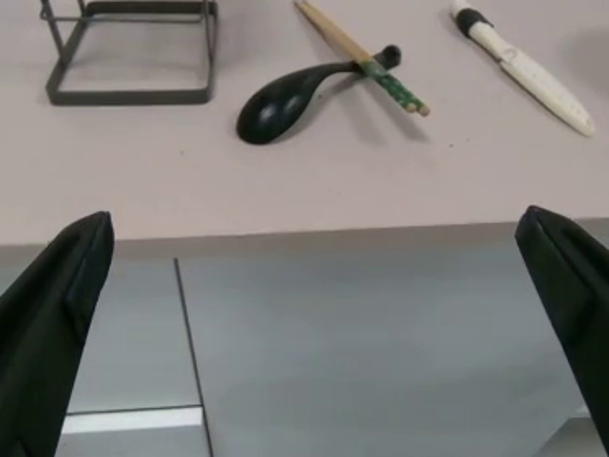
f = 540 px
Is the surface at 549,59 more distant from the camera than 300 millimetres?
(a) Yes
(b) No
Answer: (a)
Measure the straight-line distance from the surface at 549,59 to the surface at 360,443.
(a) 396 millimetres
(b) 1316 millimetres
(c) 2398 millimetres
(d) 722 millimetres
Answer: (a)
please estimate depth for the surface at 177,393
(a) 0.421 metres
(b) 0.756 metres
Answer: (a)
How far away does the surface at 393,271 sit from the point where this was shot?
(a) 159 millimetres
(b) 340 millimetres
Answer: (b)
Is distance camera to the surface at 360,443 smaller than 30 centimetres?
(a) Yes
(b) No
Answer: (b)
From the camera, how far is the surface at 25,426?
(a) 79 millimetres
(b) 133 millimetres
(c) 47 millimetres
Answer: (a)
